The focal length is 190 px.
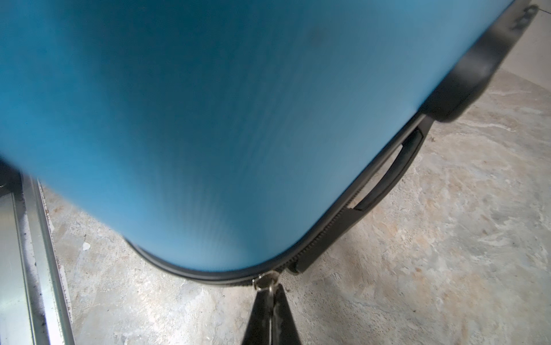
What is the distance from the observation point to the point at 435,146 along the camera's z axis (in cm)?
26.5

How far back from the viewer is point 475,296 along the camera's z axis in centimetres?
17.7

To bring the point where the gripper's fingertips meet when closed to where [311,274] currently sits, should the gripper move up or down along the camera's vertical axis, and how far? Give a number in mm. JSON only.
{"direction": "down", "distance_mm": 29}

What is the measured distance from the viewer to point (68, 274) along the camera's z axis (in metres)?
0.178

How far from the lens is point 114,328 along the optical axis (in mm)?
159

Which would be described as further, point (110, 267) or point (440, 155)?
point (440, 155)

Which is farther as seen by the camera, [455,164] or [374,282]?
[455,164]

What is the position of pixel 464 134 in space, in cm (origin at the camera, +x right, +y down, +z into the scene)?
(28.6, -6.7, 27.8)

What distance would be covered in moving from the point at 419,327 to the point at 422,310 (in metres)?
0.013

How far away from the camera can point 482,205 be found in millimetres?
223

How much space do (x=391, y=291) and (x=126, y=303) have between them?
236 mm

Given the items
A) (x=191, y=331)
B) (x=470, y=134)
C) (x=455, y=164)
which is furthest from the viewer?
(x=470, y=134)

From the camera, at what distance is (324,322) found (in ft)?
0.538

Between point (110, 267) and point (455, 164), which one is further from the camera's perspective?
point (455, 164)

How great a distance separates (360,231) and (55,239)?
0.310 meters

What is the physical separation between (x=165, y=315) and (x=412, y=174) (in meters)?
0.301

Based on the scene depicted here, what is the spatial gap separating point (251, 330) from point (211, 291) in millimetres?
122

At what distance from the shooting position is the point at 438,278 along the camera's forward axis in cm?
18.3

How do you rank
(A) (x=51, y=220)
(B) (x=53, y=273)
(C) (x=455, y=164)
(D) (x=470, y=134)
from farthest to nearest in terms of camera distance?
(D) (x=470, y=134), (C) (x=455, y=164), (A) (x=51, y=220), (B) (x=53, y=273)

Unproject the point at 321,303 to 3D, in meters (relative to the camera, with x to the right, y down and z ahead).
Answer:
(0.049, 0.098, 0.171)

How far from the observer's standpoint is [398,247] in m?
0.196

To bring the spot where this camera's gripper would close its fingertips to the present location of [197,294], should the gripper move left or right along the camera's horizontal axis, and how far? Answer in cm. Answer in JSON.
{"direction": "left", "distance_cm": 6.0}

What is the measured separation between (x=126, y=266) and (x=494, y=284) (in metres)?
0.348

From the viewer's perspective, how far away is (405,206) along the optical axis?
0.219 m

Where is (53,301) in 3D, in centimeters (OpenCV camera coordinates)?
(-18.6, 9.5, 16.8)

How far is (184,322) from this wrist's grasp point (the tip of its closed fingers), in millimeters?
111

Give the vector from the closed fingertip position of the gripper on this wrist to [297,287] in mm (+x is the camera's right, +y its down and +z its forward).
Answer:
(30, 37, 81)
